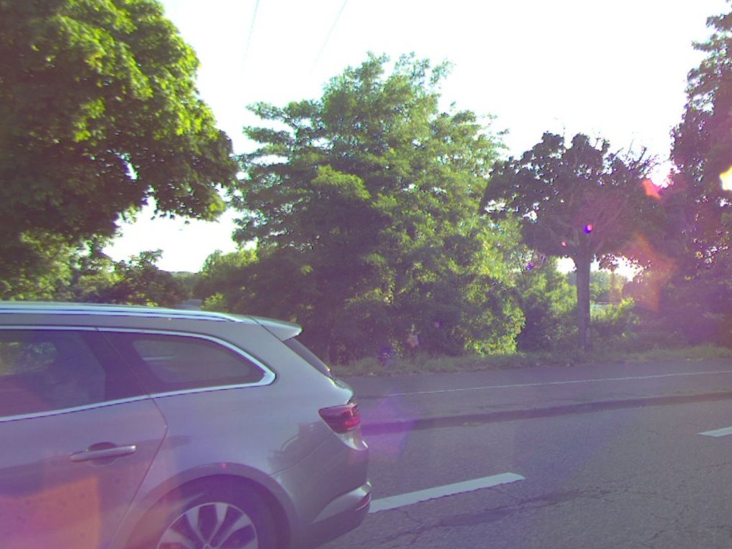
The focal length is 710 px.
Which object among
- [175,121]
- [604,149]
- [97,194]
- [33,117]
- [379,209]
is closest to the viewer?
[33,117]

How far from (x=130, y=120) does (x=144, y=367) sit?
753 cm

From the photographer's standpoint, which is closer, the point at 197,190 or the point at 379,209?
the point at 197,190

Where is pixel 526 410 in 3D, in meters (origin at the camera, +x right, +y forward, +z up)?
(2.06, 8.87, -1.67)

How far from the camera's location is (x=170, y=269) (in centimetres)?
1535

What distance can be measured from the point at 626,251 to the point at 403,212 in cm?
1309

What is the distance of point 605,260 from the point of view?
14091 mm

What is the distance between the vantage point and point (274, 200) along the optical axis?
27.0 meters

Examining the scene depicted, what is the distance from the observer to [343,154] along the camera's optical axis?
91.0 feet

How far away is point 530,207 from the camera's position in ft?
57.6

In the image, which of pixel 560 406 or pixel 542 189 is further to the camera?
pixel 542 189

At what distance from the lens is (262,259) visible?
25661mm

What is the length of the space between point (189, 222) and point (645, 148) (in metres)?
8.77

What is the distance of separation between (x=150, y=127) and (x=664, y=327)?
2299 centimetres

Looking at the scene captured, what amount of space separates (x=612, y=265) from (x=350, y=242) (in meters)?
14.2

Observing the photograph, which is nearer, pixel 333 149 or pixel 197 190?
pixel 197 190

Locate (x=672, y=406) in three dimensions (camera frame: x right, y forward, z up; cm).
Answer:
(424, 935, -175)

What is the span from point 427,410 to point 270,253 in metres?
18.3

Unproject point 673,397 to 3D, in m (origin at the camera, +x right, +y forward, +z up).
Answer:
(4.56, 10.02, -1.75)

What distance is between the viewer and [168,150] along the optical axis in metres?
10.8

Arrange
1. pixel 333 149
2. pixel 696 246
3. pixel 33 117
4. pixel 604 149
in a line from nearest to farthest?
pixel 33 117 → pixel 604 149 → pixel 333 149 → pixel 696 246

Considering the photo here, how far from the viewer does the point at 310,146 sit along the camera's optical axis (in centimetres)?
2915

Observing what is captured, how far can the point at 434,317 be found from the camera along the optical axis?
28.5 metres
